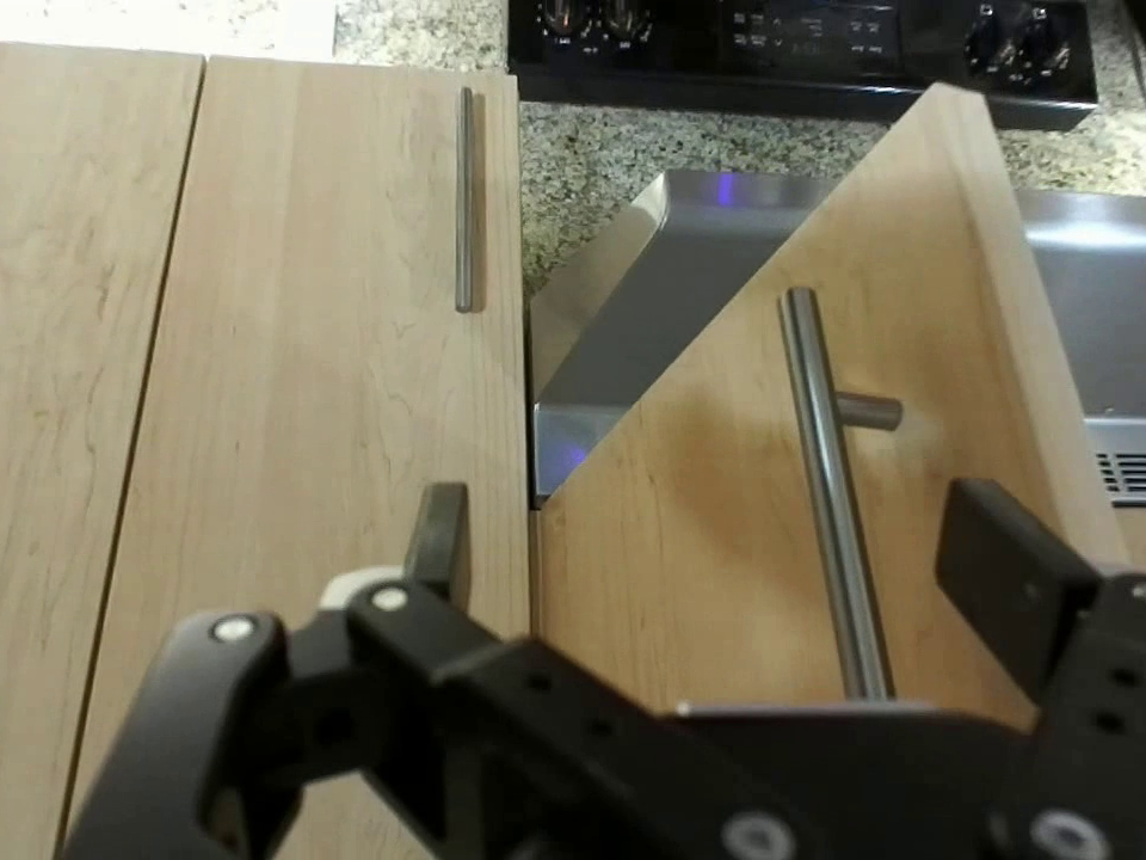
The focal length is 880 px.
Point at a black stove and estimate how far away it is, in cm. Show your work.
Pixel: (799, 57)
Opposite edges: (510, 65), (1091, 65)
Size in pixels = 1091 - 510 = 581 px
Actual size: about 76.5 cm
Distance = focal length * actual size / size in pixels = 880 * 76.5 / 581 = 115.9 cm
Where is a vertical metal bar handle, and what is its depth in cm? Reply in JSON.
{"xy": [464, 93], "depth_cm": 71.8}
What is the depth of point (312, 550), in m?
0.544
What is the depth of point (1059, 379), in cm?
22.7
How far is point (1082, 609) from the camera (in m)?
0.124
